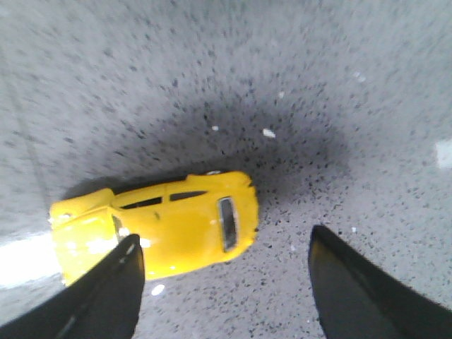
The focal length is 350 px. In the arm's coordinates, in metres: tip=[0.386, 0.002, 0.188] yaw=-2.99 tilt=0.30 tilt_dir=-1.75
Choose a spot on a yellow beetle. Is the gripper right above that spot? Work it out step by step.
Yellow beetle: at (195, 222)
Where the gripper would land: (221, 223)
Offset right in the picture ≈ -0.012 m
Offset up in the picture ≈ 0.002 m
Picture right, in the arm's axes = (cos(yaw), sin(yaw)) = (cos(-2.99), sin(-2.99)) = (-0.989, -0.151)
Picture up, in the arm's axes = (-sin(yaw), cos(yaw)) = (0.151, -0.989)
Move = offset right × picture right + offset up × picture up = -0.012 × (-0.989, -0.151) + 0.002 × (0.151, -0.989) = (0.012, 0.000) m
New position = tip + move = (0.386, 0.002) + (0.012, 0.000) = (0.398, 0.002) m
Distance to move = √(0.012² + 0.000²) = 0.012 m
Lined up (within 0.02 m)? 0.012 < 0.02, so yes
